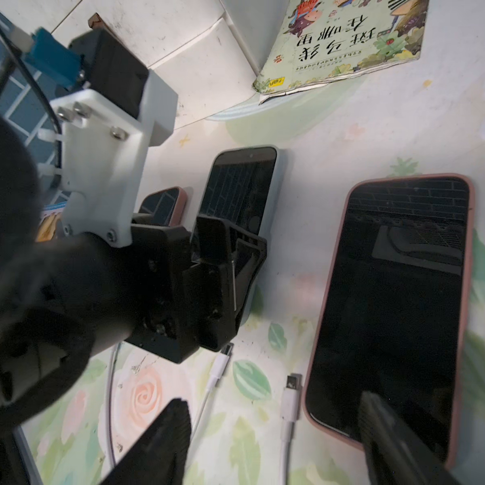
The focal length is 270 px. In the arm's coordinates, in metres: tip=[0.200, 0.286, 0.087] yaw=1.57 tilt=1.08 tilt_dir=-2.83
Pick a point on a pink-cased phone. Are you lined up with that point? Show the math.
Pink-cased phone: at (340, 437)
Where the gripper would land if it went straight down: (334, 413)
Gap right in the picture ≈ 0.002 m
Gap up in the picture ≈ -0.010 m
Picture right, in the arm's axes = (cos(yaw), sin(yaw)) = (cos(1.57), sin(1.57)) = (0.001, 1.000)
Picture up, in the arm's axes = (-sin(yaw), cos(yaw)) = (-1.000, 0.001)
Move = gap right × picture right + gap up × picture up = 0.002 × (0.001, 1.000) + (-0.010) × (-1.000, 0.001) = (0.010, 0.002) m
Target = tip + move = (0.200, 0.286) + (0.010, 0.002) = (0.210, 0.288) m
Distance to move = √(0.010² + 0.002²) = 0.010 m
Lined up (within 0.02 m)? 0.010 < 0.02, so yes
